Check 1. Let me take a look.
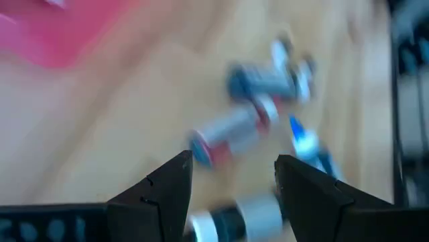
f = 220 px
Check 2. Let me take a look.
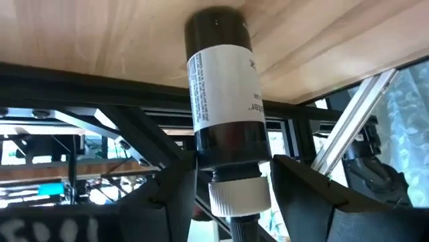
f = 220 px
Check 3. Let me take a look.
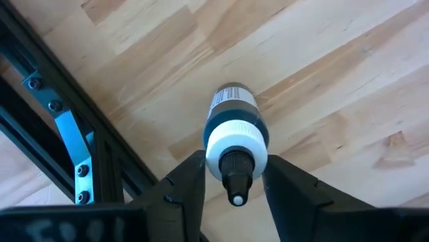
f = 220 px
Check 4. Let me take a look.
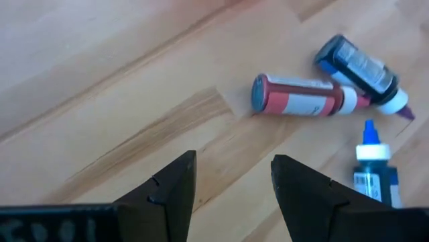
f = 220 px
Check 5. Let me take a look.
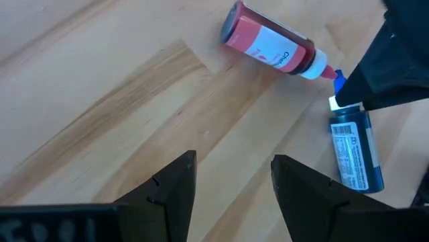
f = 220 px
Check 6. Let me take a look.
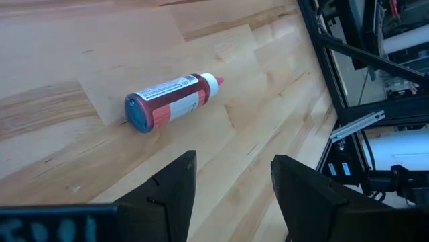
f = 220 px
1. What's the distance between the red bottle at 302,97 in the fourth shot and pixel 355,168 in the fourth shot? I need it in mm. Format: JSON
{"value_mm": 101}
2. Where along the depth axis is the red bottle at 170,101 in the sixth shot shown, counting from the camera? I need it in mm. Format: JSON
{"value_mm": 186}
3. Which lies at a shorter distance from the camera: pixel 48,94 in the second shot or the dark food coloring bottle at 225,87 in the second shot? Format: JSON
{"value": "dark food coloring bottle at 225,87 in the second shot"}
